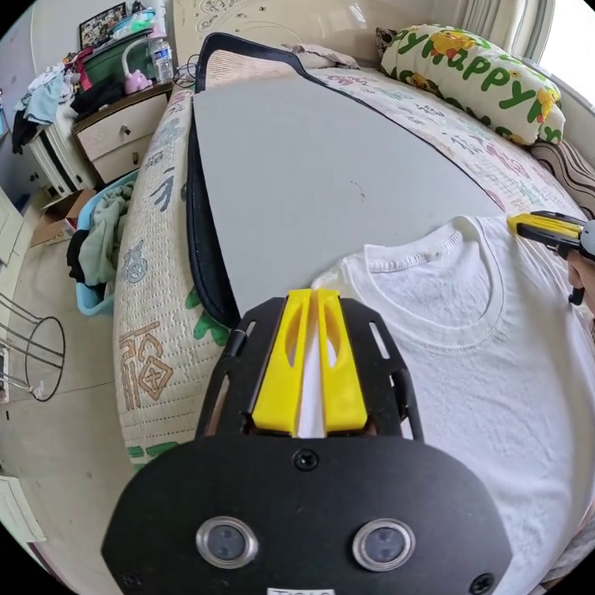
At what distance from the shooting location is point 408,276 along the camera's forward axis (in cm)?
19.4

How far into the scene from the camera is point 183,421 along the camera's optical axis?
15.1 centimetres

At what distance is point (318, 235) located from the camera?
213 mm

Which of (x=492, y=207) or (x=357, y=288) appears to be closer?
(x=357, y=288)

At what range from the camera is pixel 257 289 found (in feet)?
0.595

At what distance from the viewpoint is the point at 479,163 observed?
355 millimetres

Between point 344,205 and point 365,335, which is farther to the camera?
point 344,205

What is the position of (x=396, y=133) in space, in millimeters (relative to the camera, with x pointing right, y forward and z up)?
(205, 363, 349)

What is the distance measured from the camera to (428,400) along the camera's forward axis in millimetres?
146

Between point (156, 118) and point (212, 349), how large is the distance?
1.191 metres

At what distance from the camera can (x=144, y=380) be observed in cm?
16.9

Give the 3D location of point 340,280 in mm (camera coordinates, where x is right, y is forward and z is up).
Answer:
(36, 187, 14)

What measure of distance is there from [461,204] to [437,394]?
27.8 cm

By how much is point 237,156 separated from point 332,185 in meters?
0.152

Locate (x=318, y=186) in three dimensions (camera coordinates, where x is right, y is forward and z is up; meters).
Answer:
(0.025, 0.252, 0.137)

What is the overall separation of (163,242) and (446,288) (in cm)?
31.6

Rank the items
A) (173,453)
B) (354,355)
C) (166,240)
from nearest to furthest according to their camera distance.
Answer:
1. (173,453)
2. (354,355)
3. (166,240)

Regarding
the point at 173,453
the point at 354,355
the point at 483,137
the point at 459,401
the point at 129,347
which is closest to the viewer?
the point at 173,453

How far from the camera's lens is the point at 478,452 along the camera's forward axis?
4.82 inches

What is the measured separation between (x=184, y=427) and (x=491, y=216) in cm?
47.1

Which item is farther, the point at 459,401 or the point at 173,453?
the point at 459,401

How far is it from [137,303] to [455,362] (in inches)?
12.47

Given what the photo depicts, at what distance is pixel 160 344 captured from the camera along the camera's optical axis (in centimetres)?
18.0
